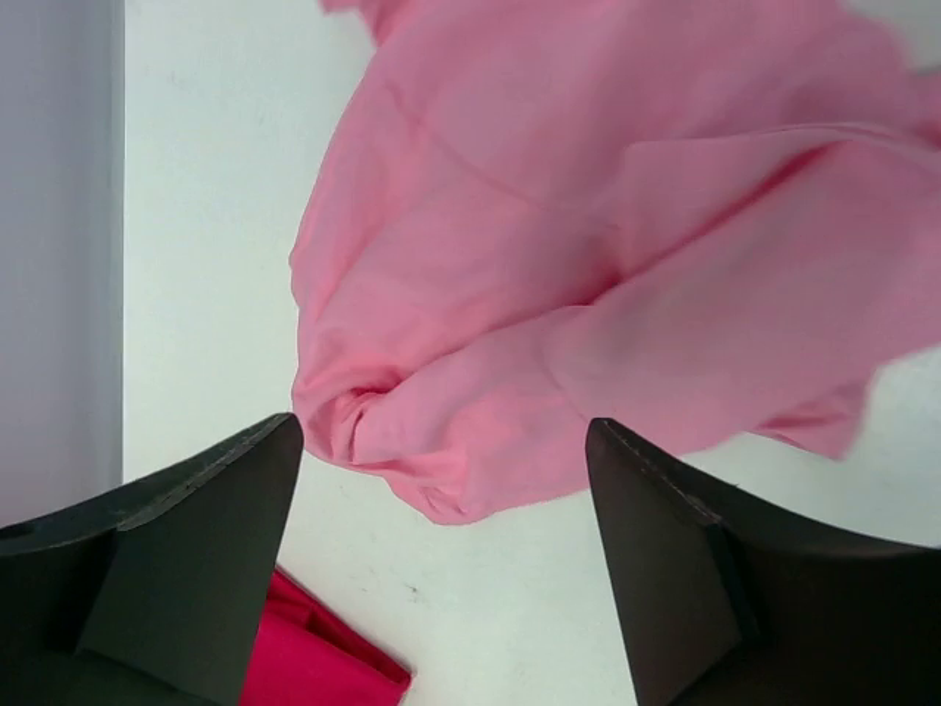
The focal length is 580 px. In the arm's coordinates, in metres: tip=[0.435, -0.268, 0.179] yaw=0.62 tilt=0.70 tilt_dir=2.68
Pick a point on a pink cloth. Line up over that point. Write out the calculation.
Pink cloth: pixel (652, 214)
Spot straight below the gripper: (566, 320)
Gap right in the image ≈ 0.035 m
Gap up in the image ≈ 0.051 m
Image right, in the arm's axes = (cos(yaw), sin(yaw)) = (cos(0.62), sin(0.62)) = (0.814, 0.581)
Image up, in the arm's axes = (-sin(yaw), cos(yaw)) = (-0.581, 0.814)
Move = gap right × image right + gap up × image up = 0.035 × (0.814, 0.581) + 0.051 × (-0.581, 0.814) = (-0.001, 0.062) m
New position = tip + move = (0.435, -0.268) + (-0.001, 0.062) = (0.434, -0.206) m
Length of the move = √((-0.001)² + 0.062²) = 0.062 m
Lined up before the move (within 0.02 m)? 0.062 ≥ 0.02, so no
